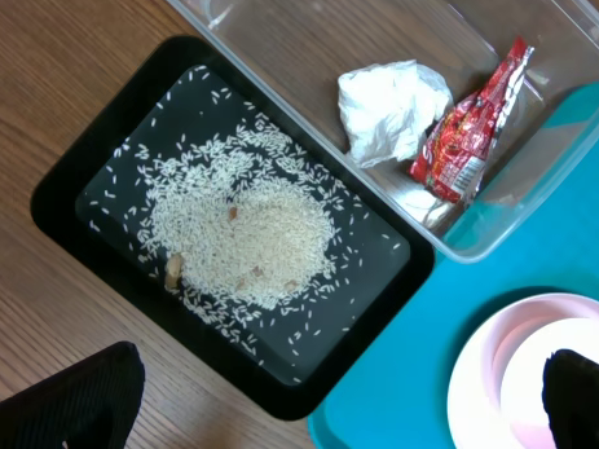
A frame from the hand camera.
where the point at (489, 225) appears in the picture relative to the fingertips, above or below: Above.
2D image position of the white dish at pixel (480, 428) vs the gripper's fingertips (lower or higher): Lower.
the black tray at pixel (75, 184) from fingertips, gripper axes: 218 mm to the left, 52 mm down and 242 mm forward.
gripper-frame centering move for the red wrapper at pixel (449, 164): 83 mm to the right and 39 mm down.
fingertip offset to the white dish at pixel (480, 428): 122 mm to the right, 264 mm down and 184 mm forward.
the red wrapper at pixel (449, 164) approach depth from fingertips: 252 mm.
